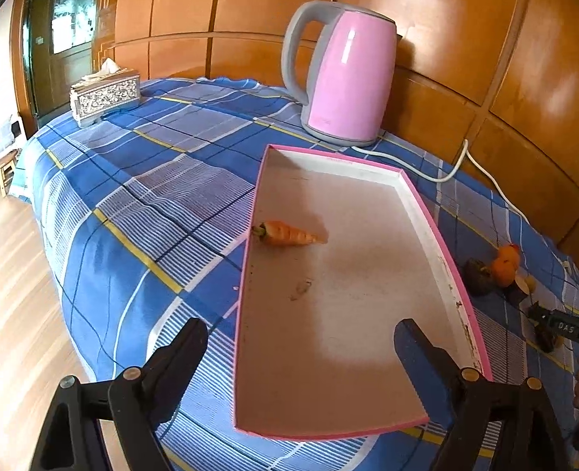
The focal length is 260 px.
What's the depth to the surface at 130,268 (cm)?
18.7
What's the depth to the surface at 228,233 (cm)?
22.6
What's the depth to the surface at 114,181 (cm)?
25.9
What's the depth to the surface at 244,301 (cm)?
16.2
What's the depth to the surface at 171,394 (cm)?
6.7
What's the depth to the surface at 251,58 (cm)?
57.8
